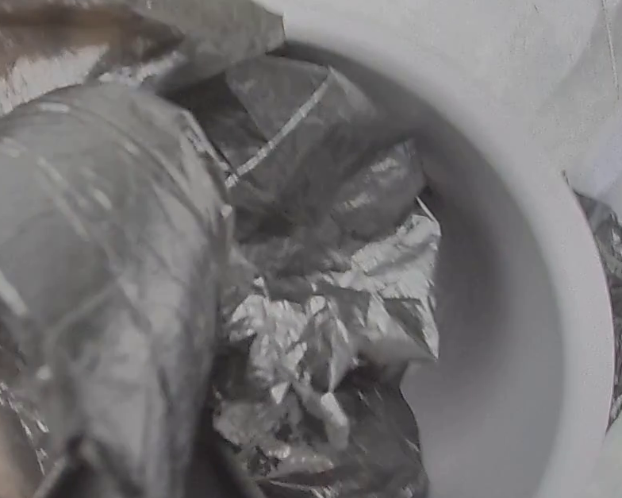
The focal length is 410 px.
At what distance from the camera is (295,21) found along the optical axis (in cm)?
33.7

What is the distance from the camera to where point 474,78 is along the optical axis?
0.31 metres

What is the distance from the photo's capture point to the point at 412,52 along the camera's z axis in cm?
31.6

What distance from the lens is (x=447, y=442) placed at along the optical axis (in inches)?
13.03

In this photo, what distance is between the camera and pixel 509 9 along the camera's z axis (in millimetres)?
293

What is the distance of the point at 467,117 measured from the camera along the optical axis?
311 millimetres
